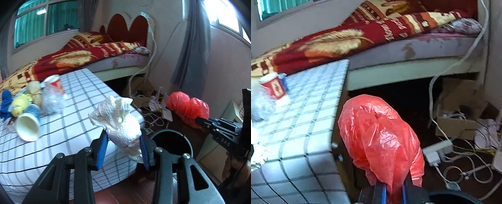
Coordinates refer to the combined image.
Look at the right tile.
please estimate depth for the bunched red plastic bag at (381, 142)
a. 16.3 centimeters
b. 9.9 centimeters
b
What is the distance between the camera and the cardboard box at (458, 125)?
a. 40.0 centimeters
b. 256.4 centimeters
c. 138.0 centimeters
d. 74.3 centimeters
d
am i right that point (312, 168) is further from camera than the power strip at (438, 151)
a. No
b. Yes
a
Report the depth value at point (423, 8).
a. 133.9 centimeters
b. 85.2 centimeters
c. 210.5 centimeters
a
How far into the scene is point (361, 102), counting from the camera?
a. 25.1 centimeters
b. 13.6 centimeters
b
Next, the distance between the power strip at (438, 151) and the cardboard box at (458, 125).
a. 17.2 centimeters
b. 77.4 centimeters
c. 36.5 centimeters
a
